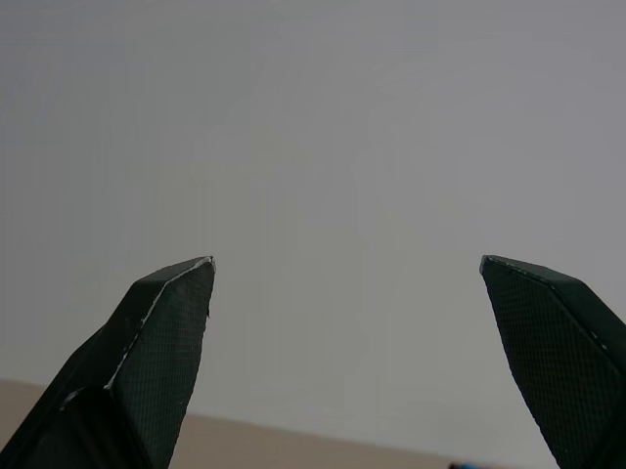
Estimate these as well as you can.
(1) Could you estimate how far the point at (547,419) is from the camera, in centimetres?
Solution: 7.4 centimeters or so.
(2) In this picture, how far from the camera is the point at (584,363), in centimetres?
Solution: The camera is 6.4 centimeters from the point at (584,363).
(3) Give the depth of the point at (555,325) relative to the camera. I need it in centimetres.
Solution: Roughly 7.2 centimeters.
(4) What is the distance between the camera and the point at (562,435), in centimetres?
Solution: It's roughly 7.0 centimeters from the lens.
(5) What's the depth of the point at (535,307) in this frame, in centimetres?
Solution: 7.8 centimeters from the camera.
(6) Need depth of the point at (597,398) from the camera. I need it in centimetres.
Solution: It's 6.2 centimeters away.
